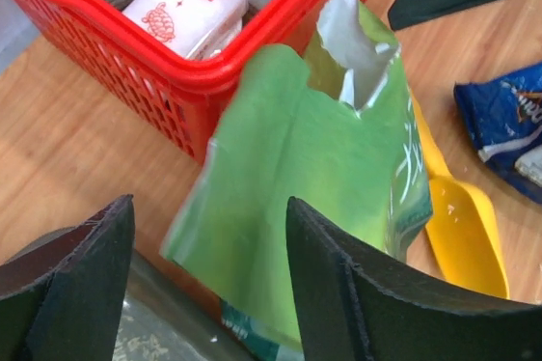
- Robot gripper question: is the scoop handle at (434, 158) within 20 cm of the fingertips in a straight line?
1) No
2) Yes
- 1)
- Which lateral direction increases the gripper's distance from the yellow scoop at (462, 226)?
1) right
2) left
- 2)
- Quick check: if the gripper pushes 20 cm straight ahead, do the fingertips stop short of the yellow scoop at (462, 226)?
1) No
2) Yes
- 1)
